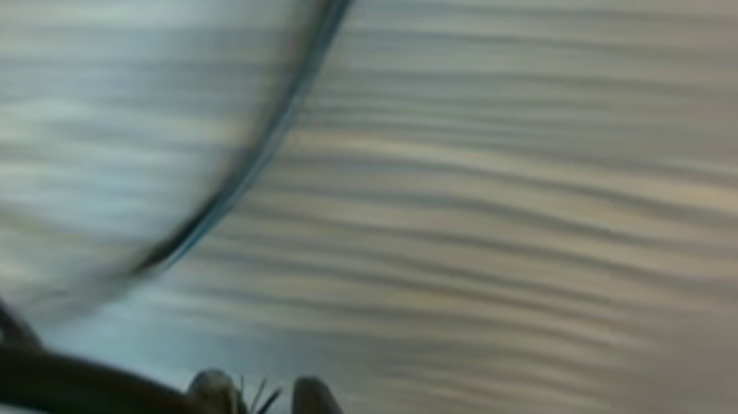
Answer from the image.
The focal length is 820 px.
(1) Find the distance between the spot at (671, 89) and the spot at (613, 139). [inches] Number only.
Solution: 0.8
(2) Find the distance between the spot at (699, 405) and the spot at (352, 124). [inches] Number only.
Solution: 5.0
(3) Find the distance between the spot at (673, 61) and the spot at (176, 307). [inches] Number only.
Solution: 5.8
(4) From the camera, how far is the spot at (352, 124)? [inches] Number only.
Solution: 8.3
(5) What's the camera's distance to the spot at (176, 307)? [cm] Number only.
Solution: 21.6
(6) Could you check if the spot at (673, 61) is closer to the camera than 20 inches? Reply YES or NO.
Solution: YES
